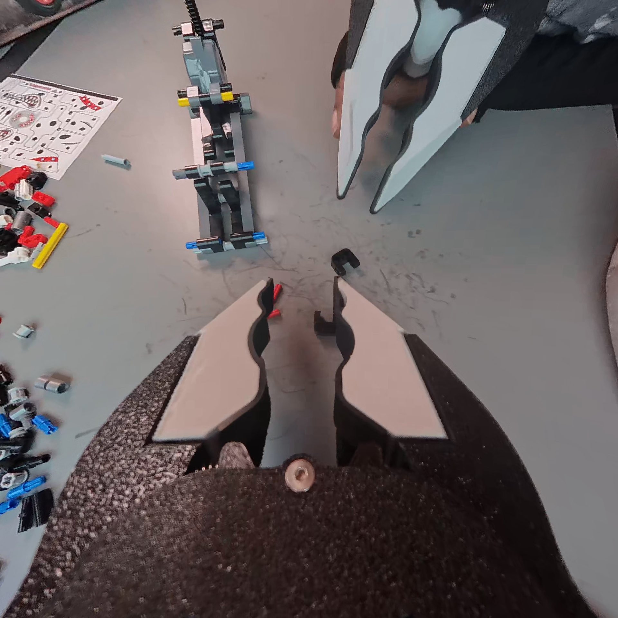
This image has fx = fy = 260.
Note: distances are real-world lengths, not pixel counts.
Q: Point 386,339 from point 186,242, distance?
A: approx. 173 millimetres
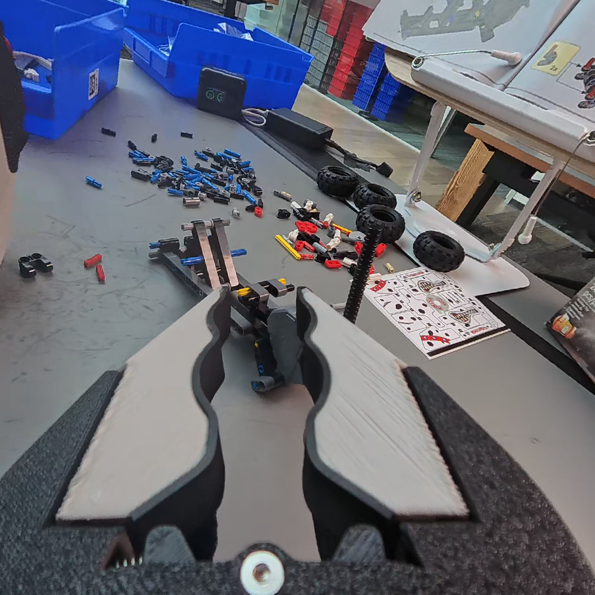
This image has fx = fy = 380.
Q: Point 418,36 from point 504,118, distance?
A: approx. 145 millimetres
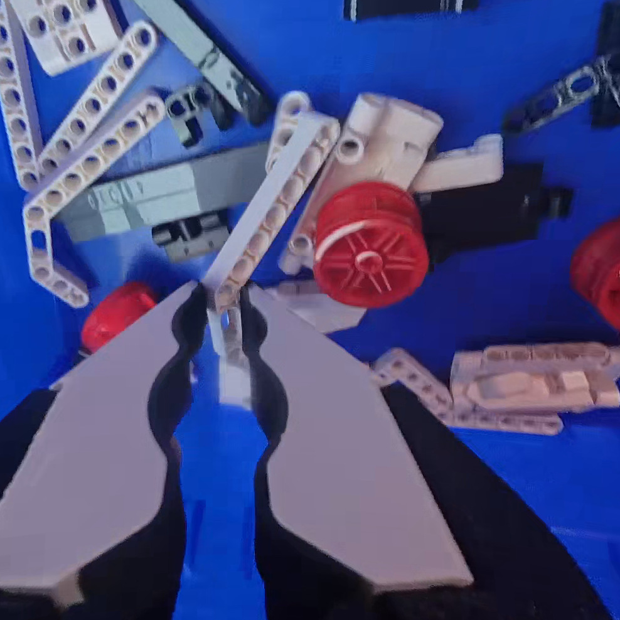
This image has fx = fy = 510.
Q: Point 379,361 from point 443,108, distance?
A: approx. 87 millimetres
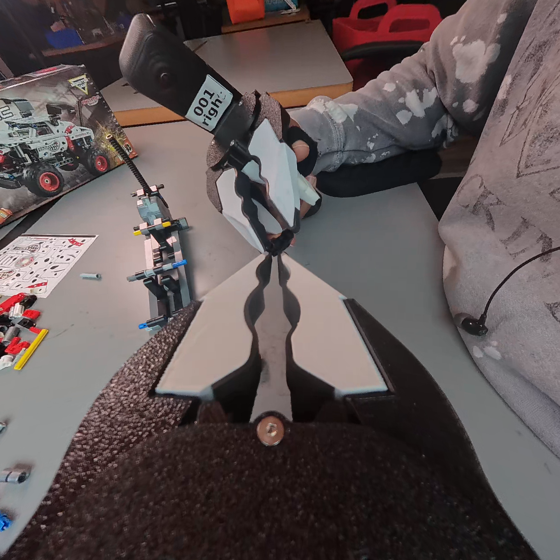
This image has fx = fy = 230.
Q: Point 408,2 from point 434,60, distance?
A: approx. 3298 millimetres
